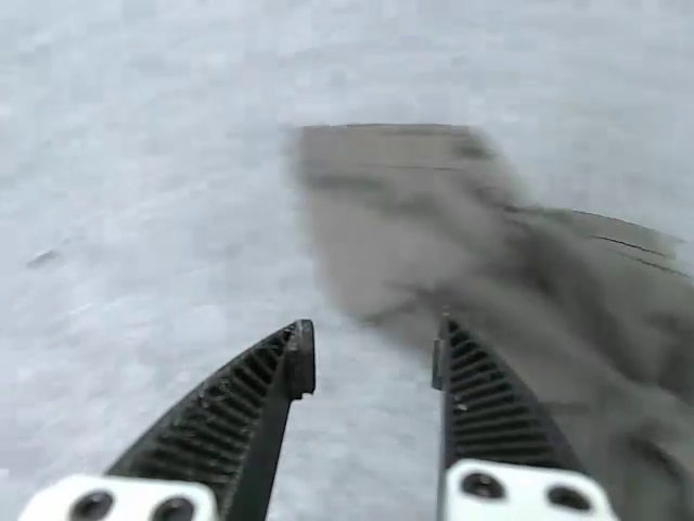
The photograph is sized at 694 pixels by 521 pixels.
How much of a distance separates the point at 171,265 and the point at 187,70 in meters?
0.098

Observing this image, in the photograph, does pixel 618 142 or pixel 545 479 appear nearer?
pixel 545 479

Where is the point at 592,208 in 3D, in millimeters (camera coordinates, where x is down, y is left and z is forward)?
(-22, -125, 239)

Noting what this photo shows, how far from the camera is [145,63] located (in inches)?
9.78

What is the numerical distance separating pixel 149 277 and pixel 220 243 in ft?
0.126

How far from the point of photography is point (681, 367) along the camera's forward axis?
0.738 ft

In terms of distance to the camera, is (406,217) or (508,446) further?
(406,217)

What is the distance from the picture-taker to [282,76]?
24.6cm

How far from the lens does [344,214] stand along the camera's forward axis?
24.1 cm

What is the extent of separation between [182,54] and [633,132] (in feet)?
0.740

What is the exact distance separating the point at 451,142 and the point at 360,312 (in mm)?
94

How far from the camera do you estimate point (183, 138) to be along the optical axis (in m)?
0.245

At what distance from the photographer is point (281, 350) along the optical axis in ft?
0.393

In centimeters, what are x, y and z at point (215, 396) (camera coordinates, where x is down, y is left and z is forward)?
(2.9, 2.4, 9.9)

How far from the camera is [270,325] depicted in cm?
23.8

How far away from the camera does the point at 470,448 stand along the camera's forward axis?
0.085 m

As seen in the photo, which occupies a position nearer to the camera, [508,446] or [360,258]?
[508,446]

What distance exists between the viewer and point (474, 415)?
0.307ft

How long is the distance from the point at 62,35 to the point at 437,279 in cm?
22.5

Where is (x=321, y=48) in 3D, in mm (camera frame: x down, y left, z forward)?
(-103, 6, 248)
